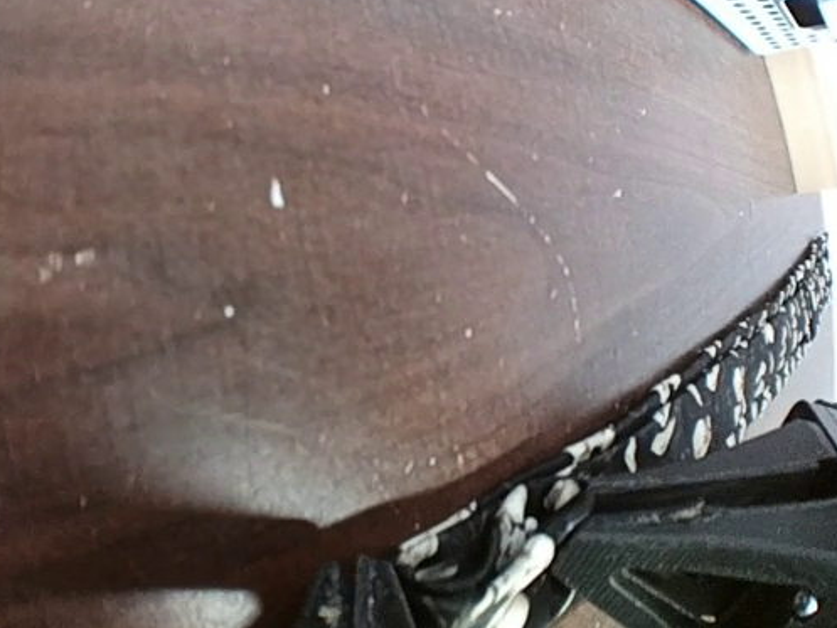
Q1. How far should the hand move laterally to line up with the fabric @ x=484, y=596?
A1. Right 2.3cm

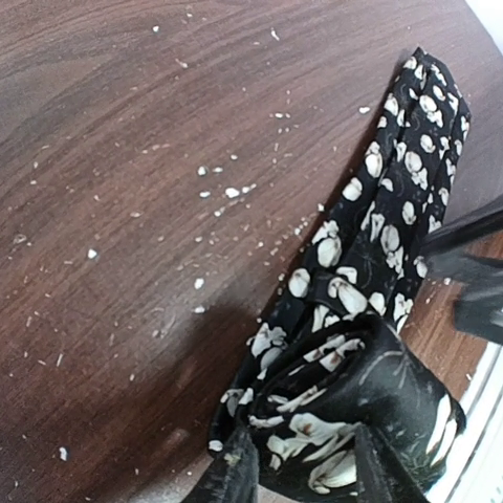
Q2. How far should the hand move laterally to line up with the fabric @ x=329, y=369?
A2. Right 0.7cm

